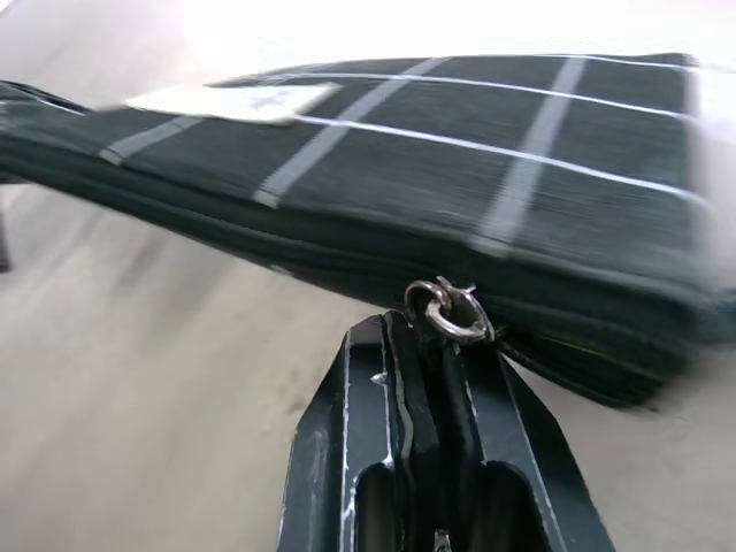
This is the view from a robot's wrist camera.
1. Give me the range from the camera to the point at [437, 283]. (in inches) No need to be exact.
3 inches
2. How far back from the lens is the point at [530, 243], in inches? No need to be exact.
3 inches
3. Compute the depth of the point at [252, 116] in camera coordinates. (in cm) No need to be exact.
13 centimetres
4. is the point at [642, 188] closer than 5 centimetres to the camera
no
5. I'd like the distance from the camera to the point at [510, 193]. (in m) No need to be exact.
0.09 metres
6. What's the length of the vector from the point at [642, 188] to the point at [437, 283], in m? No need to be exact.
0.05 metres
